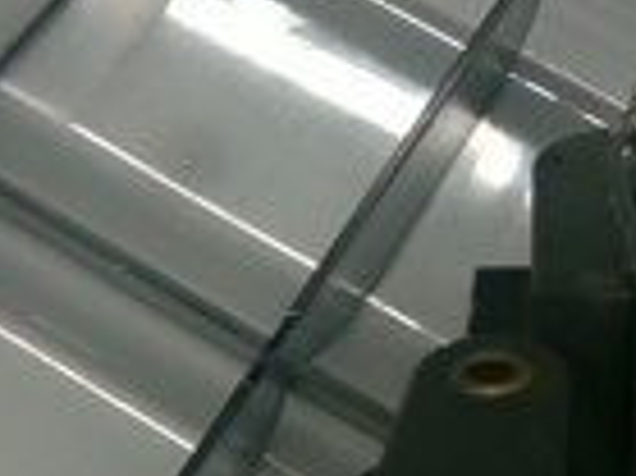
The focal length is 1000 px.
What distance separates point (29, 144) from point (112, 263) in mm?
20

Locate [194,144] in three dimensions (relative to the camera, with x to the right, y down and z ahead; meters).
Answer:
(-0.016, -0.013, 0.139)

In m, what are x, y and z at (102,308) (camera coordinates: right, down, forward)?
(-0.026, 0.008, 0.134)

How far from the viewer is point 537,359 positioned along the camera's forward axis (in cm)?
7.2

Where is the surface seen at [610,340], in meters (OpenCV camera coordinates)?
(0.023, 0.008, 0.075)

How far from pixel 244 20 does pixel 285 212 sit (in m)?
0.029

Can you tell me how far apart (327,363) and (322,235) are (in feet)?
0.057

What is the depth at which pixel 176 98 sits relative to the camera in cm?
14.1

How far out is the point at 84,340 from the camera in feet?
0.436

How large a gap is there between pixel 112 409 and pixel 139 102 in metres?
0.040

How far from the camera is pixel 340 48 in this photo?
141mm

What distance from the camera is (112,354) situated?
0.132 m

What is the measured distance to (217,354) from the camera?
0.130 m

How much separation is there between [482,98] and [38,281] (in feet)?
0.198

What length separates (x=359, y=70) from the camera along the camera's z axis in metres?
0.140

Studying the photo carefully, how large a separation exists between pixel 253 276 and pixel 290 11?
3.9 cm

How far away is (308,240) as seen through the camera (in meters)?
0.133

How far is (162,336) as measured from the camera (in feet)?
0.433
